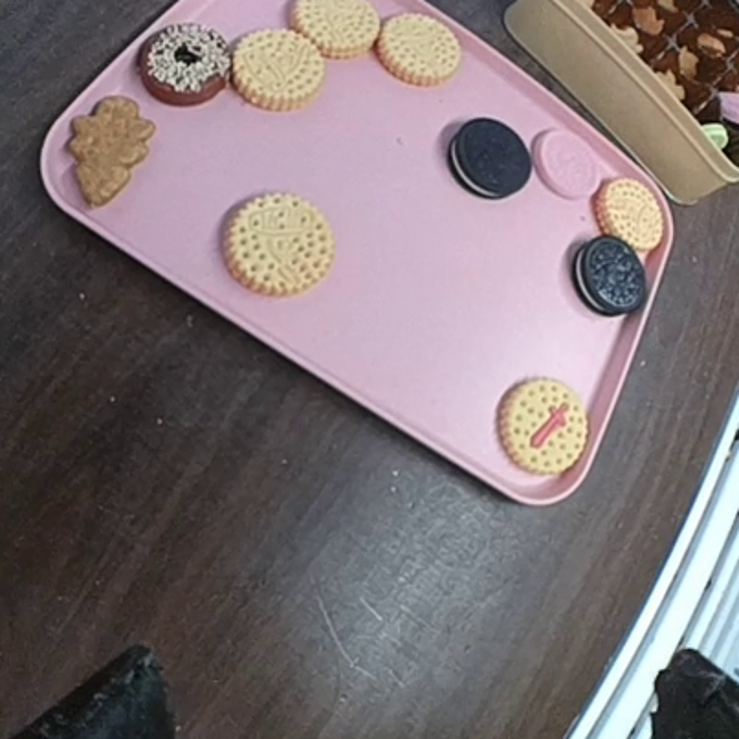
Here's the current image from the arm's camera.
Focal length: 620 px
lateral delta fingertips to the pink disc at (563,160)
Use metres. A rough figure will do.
It's 0.09 metres right.
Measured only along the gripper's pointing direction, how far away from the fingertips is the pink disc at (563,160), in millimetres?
About 296 millimetres, forward only.
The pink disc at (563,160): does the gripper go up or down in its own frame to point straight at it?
It's up in the gripper's frame.
